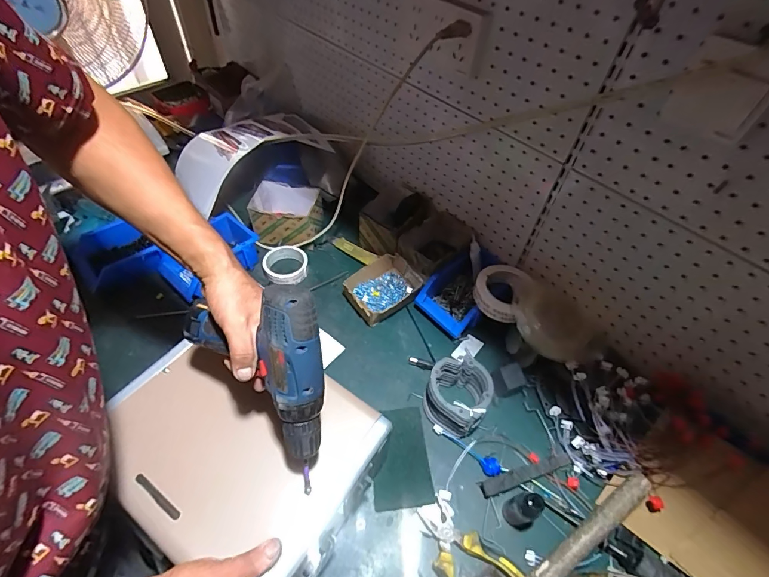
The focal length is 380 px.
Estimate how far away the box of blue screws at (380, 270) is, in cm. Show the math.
Endpoints: (352, 307), (411, 266)
Real span ≈ 14.7 cm
Apparent span = √((411 − 352)² + (307 − 266)²) = 72 px
Depth = focal length × real span ÷ apparent span = 380 × 14.7 ÷ 72 = 77.6 cm
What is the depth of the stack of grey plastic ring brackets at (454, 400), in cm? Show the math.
Endpoints: (465, 356), (464, 436)
Real span ≈ 13.5 cm
Apparent span = √((465 − 464)² + (436 − 356)²) = 80 px
Depth = focal length × real span ÷ apparent span = 380 × 13.5 ÷ 80 = 64.1 cm
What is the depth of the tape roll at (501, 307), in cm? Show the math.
Endpoints: (509, 265), (489, 318)
Real span ≈ 10.6 cm
Apparent span = √((509 − 489)² + (318 − 265)²) = 57 px
Depth = focal length × real span ÷ apparent span = 380 × 10.6 ÷ 57 = 70.7 cm
